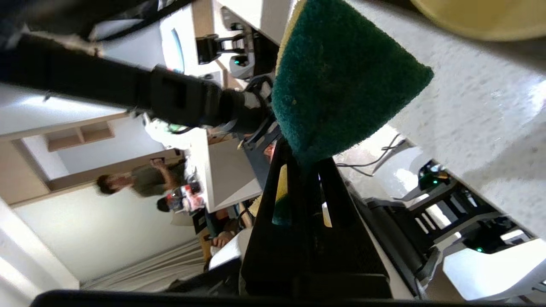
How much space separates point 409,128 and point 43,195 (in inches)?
151.55

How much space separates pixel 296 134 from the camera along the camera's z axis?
0.105 m

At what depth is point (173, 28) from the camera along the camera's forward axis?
1190mm

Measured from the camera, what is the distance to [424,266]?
0.495 meters

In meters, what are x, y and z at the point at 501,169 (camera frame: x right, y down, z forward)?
(0.172, 0.010, 0.201)

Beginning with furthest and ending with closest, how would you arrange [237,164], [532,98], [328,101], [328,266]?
[237,164] > [532,98] > [328,101] > [328,266]

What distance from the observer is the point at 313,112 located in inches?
4.04

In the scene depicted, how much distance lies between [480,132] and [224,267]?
238 millimetres

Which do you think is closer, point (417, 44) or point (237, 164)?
point (417, 44)

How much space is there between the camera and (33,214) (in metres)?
3.040

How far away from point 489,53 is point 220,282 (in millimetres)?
276

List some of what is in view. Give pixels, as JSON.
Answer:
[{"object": "sponge", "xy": [337, 80]}]

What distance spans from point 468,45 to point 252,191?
5.491 ft

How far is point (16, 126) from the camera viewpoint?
274.1 centimetres

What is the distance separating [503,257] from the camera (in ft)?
2.620

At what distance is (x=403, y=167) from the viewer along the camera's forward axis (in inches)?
41.27

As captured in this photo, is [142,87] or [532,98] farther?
[142,87]

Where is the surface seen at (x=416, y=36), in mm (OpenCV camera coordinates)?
(122, -99, 226)
